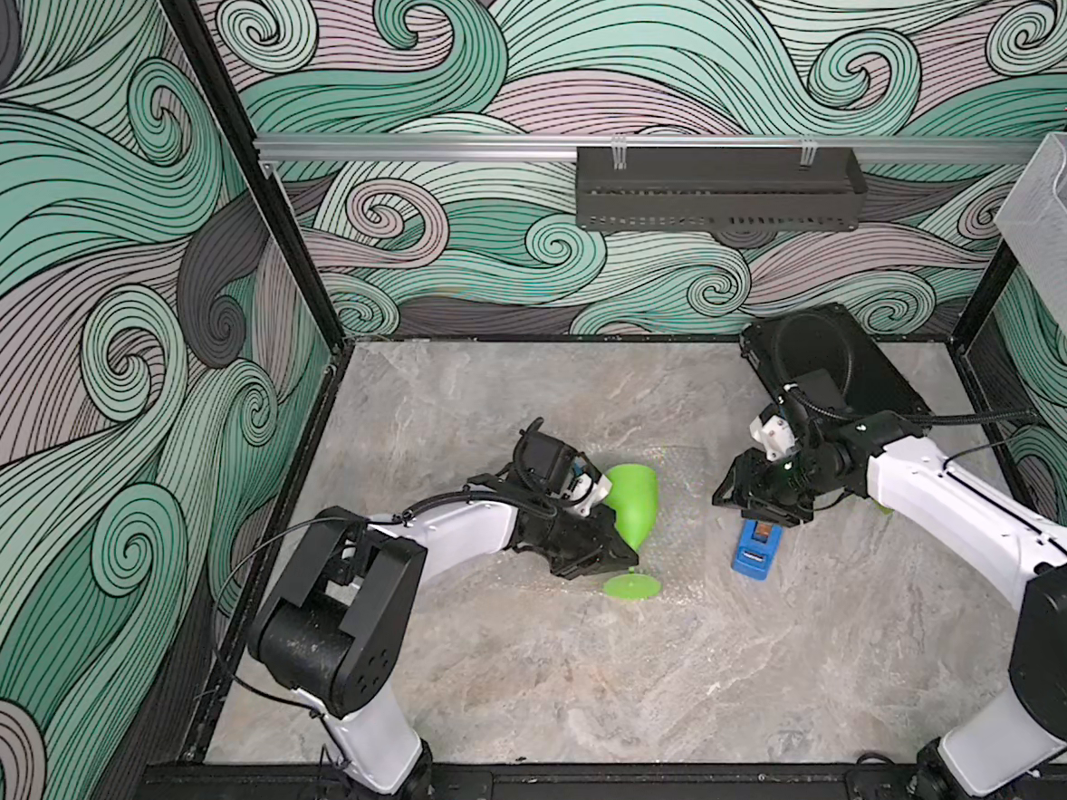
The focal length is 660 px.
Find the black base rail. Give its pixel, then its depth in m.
(179, 794), 0.764 m
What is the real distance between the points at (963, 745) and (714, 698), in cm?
29.8
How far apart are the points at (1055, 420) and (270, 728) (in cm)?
118.7
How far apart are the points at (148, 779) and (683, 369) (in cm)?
93.7
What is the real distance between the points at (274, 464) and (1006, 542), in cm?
102.8
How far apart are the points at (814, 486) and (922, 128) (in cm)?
59.5
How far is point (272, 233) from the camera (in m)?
1.066
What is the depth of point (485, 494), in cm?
66.7
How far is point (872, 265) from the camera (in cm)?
117.2
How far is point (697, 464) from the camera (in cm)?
105.0
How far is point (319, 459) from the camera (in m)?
1.073
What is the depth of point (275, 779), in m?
0.778
